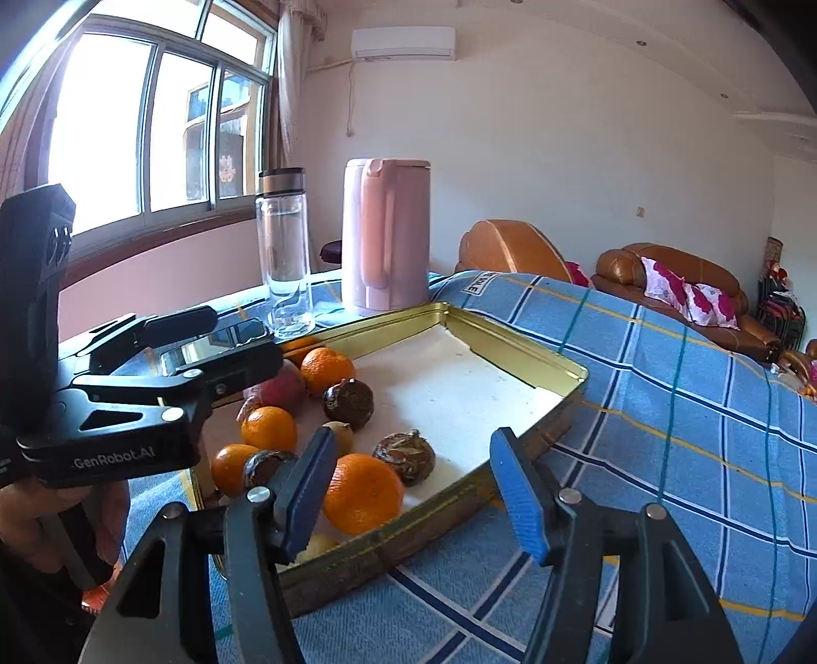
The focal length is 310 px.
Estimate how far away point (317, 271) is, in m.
2.351
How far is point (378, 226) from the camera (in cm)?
33.6
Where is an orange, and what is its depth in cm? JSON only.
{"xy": [364, 496], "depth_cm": 14.3}
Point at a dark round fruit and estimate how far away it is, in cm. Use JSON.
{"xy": [350, 400], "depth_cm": 23.0}
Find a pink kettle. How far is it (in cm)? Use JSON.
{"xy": [387, 194], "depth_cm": 32.6}
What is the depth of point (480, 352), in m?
0.335
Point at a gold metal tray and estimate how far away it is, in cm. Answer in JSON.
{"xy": [310, 584], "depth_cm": 10.3}
